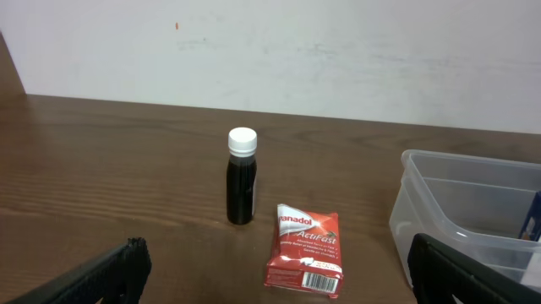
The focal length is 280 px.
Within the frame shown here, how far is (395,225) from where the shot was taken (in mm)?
322

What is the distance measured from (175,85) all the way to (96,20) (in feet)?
0.583

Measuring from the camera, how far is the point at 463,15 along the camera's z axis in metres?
0.491

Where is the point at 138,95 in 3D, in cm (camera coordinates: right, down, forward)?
(-28.9, -12.3, 58.8)

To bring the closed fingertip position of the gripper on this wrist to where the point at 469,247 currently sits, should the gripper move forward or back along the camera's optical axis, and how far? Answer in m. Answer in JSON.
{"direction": "forward", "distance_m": 0.114}

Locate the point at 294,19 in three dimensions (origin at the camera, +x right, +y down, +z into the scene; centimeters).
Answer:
(4.0, -24.4, 50.1)

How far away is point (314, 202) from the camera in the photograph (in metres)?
0.370

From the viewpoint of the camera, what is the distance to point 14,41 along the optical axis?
53.4cm

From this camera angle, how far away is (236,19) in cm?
50.2

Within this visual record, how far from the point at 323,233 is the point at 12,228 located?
33.5cm

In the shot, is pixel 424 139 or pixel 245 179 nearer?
pixel 245 179

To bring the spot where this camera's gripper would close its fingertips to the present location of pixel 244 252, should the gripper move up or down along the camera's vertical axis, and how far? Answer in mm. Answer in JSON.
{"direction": "down", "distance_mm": 73}

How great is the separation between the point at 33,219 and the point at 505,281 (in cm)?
41.1

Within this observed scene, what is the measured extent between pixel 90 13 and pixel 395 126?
0.646m

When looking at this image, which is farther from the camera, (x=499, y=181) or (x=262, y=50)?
(x=262, y=50)

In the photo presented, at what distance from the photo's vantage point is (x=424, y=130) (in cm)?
59.1

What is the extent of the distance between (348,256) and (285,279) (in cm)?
8.4

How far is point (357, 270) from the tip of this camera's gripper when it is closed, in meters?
0.227

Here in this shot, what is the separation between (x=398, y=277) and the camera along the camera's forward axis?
0.920 ft

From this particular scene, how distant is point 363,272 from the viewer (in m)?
0.283

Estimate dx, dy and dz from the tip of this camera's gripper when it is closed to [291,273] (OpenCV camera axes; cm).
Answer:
(1.8, 7.6, 15.5)

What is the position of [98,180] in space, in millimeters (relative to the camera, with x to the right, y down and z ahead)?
(-240, 38, 375)

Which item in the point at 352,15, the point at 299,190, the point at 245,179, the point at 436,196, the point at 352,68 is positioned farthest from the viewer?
the point at 352,68

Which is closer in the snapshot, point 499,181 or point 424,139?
point 499,181

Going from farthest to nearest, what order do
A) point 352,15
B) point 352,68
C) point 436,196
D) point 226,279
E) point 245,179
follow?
1. point 352,68
2. point 352,15
3. point 436,196
4. point 245,179
5. point 226,279

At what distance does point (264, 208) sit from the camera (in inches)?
13.91

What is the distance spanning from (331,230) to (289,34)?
383 mm
